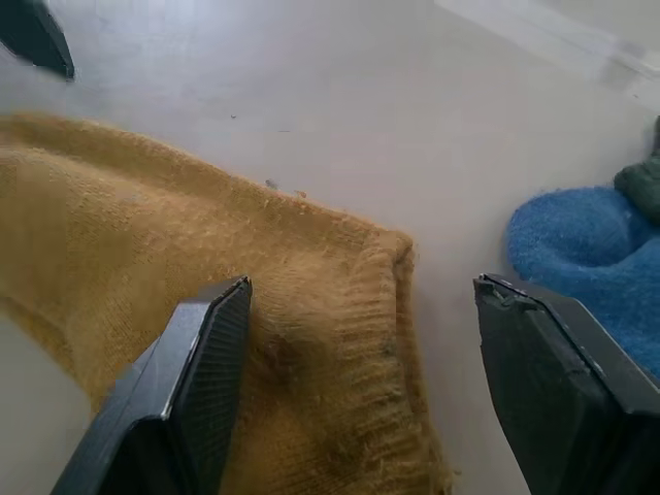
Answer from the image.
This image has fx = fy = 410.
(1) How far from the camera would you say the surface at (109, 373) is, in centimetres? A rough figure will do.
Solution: About 10 cm.
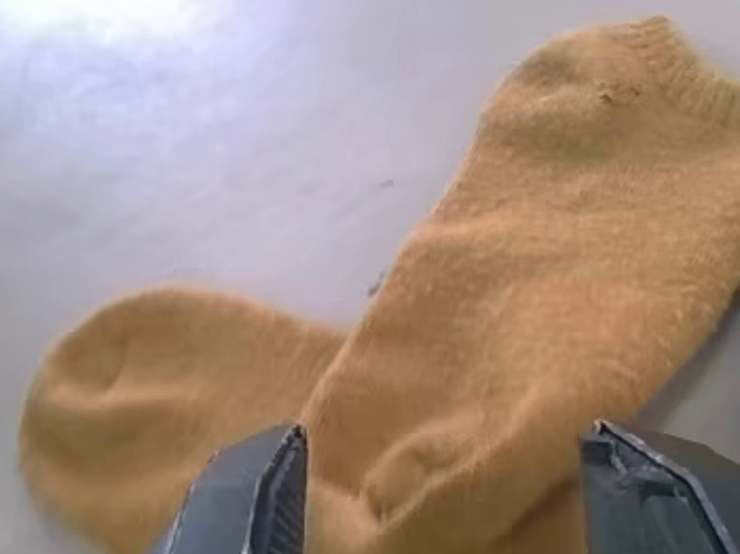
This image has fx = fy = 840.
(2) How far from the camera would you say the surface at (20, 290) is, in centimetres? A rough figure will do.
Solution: About 27 cm.
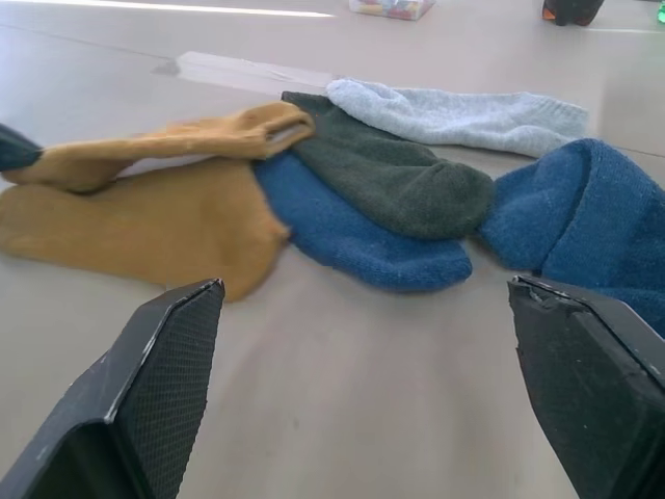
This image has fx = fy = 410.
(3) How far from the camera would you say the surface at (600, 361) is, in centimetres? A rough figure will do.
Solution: About 6 cm.
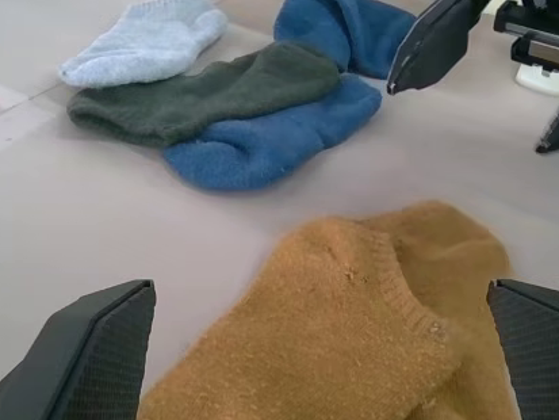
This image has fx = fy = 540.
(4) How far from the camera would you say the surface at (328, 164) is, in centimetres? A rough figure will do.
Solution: About 31 cm.
